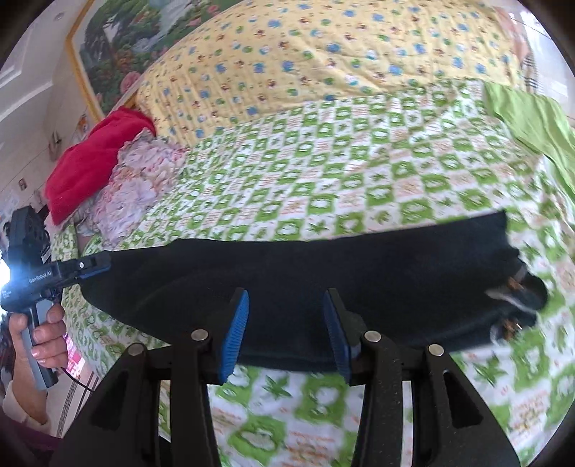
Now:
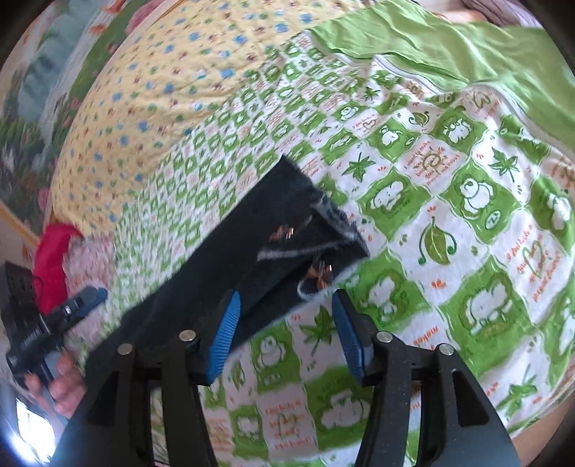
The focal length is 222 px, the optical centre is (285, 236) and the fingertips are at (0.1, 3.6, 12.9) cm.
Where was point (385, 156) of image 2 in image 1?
[546, 255]
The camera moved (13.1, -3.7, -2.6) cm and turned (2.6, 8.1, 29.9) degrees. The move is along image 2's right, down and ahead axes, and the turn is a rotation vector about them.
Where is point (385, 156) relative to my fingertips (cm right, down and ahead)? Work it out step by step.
Match in image 1: (546, 255)
Lens distortion: too large to triangulate
Depth by eye ≈ 15.1 cm
Right of the camera ≈ 7.7 cm
Down from the camera ≈ -6.2 cm
From the fingertips = (right, down, depth) − fingertips = (7.7, -6.2, 15.1) − (0.1, 3.6, 12.9) = (7.6, -9.8, 2.2) cm
If I closed now, would that point be between the fingertips? no
